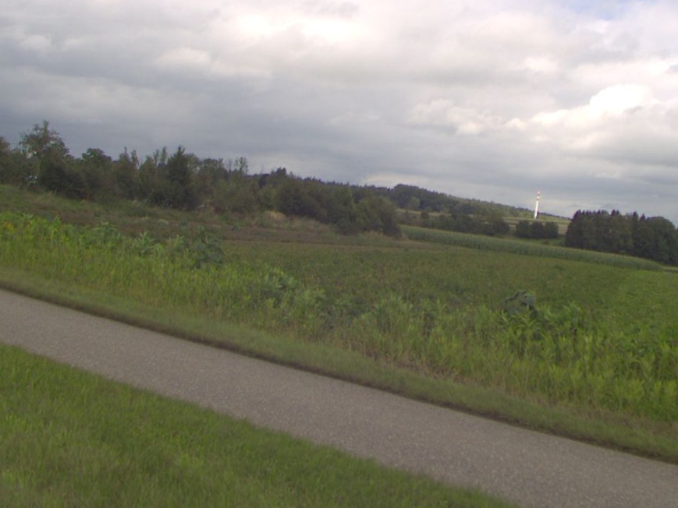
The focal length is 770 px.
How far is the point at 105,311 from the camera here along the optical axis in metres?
10.9

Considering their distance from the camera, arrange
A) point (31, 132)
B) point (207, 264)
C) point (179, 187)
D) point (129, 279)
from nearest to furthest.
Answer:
point (129, 279) → point (207, 264) → point (31, 132) → point (179, 187)

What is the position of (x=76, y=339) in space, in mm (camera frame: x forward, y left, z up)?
(8774, 2943, -920)

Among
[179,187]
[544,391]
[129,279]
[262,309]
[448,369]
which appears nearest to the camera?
[544,391]

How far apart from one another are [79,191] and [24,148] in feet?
16.9

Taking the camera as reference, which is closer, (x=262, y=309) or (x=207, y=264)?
(x=262, y=309)

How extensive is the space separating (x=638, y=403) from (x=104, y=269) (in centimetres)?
952

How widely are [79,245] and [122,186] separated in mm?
51429

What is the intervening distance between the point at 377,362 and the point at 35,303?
5.23 m

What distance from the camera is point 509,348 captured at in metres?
9.40

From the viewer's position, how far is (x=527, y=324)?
11.4 metres

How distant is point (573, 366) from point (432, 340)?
1938 mm

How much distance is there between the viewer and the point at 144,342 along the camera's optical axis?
907 centimetres

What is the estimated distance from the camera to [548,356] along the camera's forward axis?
995cm

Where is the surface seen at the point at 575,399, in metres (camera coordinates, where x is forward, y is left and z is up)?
(8.37, -2.58, -1.53)

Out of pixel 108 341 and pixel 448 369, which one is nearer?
pixel 108 341

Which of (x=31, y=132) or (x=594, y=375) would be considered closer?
(x=594, y=375)

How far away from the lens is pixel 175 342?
30.9 ft

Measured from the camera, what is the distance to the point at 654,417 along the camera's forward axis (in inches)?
310

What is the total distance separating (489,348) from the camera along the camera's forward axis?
1125cm

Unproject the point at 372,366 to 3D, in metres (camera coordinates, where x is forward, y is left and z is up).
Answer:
(8.86, -0.39, -1.24)

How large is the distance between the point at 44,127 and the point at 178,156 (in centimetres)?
1724

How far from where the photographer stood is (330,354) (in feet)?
30.8
